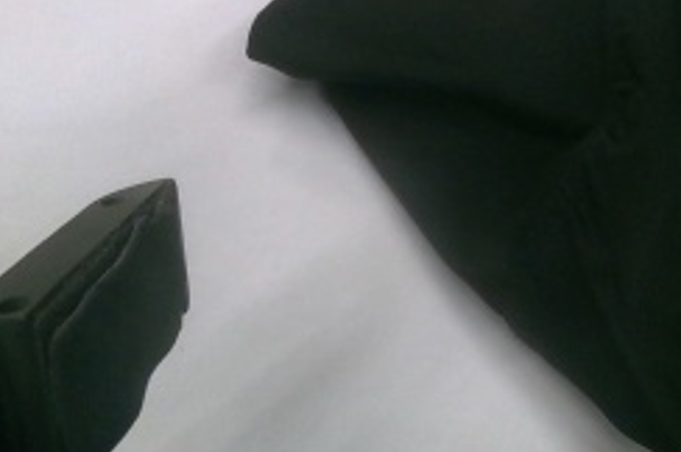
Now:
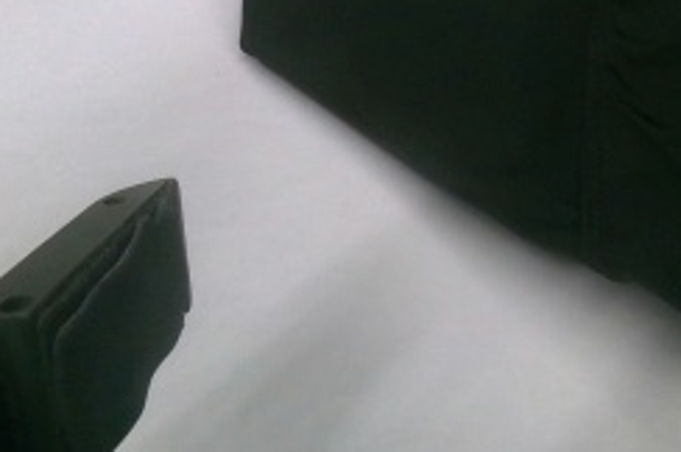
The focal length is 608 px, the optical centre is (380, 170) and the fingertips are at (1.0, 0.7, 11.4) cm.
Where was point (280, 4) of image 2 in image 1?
[296, 40]
